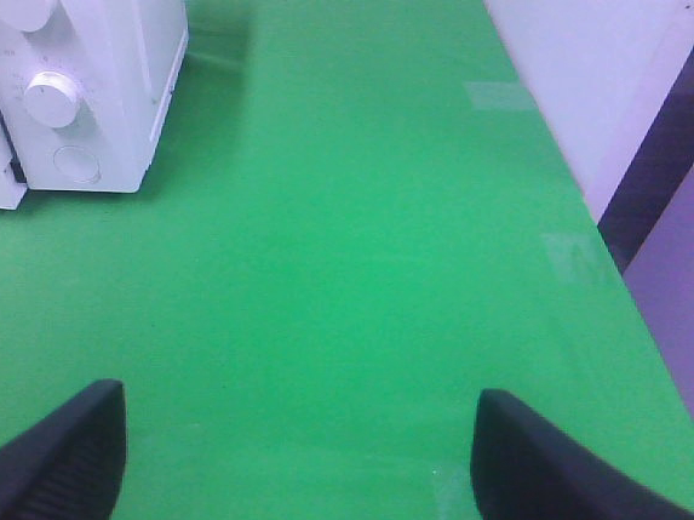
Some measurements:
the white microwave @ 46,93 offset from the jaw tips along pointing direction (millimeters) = 344
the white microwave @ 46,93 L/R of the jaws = left
